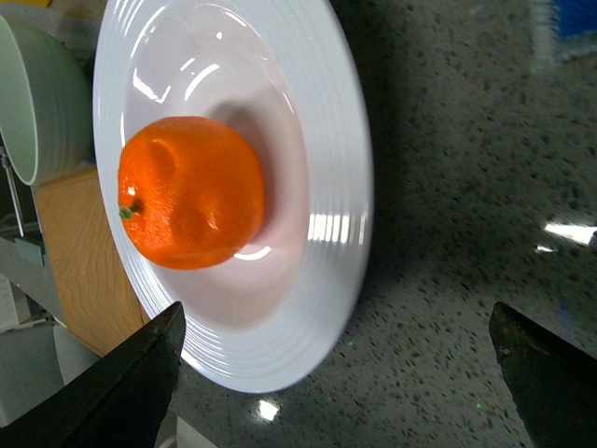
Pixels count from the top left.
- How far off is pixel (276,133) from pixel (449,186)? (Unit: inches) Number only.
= 3.1
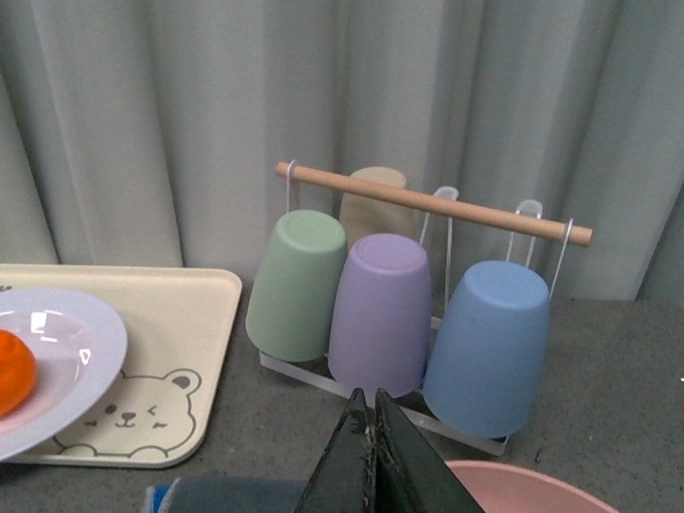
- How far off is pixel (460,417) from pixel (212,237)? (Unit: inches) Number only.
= 13.8
